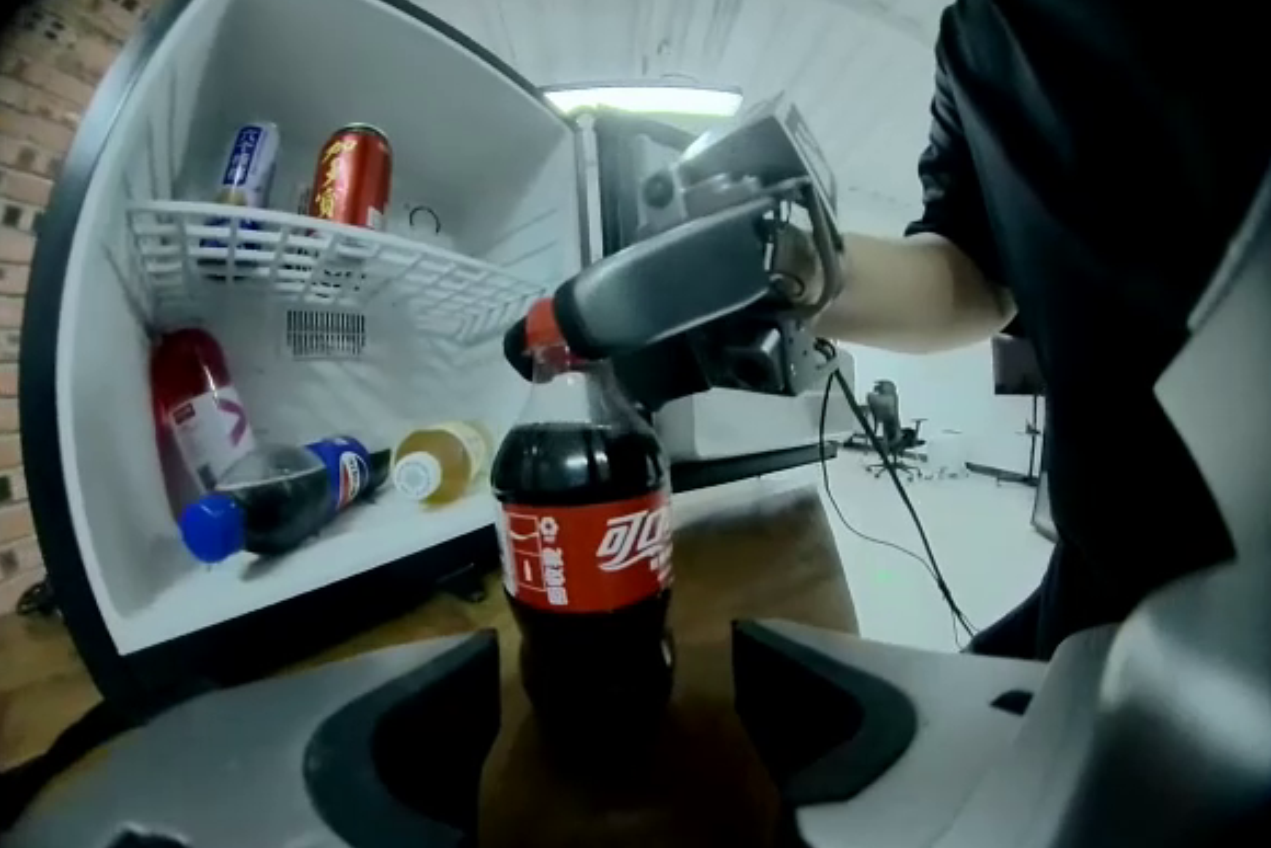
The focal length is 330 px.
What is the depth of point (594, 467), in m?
0.083
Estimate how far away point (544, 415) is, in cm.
9.0
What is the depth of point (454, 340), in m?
0.418
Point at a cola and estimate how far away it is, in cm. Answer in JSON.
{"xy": [581, 478], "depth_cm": 8.3}
